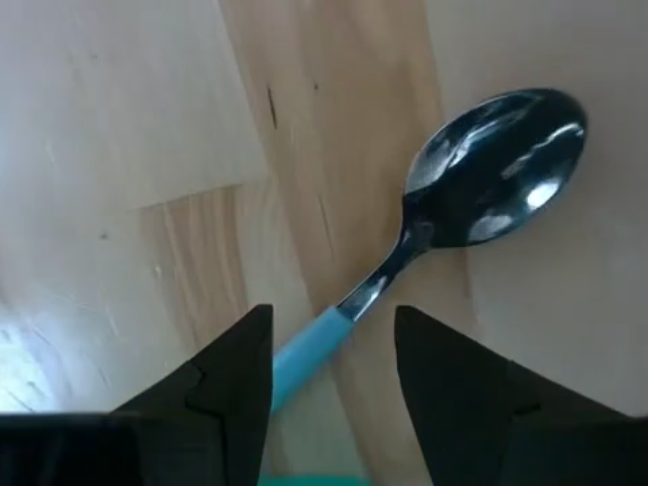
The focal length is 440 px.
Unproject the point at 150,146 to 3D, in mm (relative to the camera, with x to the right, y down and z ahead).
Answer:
(-46, -26, 113)

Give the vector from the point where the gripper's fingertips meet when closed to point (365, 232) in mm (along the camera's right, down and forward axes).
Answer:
(8, -23, 6)

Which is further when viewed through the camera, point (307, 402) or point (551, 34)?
point (307, 402)

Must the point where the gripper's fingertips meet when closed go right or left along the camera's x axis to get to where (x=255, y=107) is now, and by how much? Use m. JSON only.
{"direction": "left", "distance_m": 0.020}

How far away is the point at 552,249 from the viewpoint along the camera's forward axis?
113mm

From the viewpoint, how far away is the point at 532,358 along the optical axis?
0.125 metres

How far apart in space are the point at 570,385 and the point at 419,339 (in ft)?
0.216

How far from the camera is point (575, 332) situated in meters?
0.121

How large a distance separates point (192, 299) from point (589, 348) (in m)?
0.112

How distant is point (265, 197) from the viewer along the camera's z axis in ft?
0.378

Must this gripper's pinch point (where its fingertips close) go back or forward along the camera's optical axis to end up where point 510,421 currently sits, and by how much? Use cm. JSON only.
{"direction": "back", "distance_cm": 4.9}

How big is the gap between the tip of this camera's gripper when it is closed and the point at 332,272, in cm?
1.7

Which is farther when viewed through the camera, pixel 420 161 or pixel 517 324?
pixel 517 324

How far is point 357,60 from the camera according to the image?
0.101m

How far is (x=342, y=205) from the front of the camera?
114 mm

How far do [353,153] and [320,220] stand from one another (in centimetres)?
2.0

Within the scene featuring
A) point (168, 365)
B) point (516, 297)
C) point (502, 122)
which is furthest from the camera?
point (168, 365)

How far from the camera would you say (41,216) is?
0.405 ft

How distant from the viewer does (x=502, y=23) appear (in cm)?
9.6

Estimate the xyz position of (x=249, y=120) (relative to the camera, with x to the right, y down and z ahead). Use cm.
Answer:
(-1.9, -3.0, 10.8)

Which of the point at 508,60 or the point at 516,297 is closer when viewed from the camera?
the point at 508,60

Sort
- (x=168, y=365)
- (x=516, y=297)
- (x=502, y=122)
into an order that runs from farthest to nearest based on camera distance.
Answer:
(x=168, y=365) → (x=516, y=297) → (x=502, y=122)

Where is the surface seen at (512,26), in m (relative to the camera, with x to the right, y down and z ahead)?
(0.040, -0.046, 0.096)

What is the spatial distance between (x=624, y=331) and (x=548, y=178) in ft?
0.179

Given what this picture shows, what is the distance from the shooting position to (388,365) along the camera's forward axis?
130 millimetres

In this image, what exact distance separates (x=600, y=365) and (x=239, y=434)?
0.105 m

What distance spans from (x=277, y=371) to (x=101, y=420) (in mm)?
94
